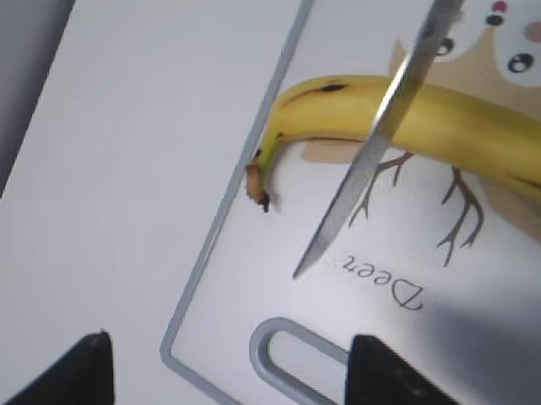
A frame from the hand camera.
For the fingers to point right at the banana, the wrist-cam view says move up.
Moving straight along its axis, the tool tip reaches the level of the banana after 14.3 cm.
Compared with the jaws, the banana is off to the right.
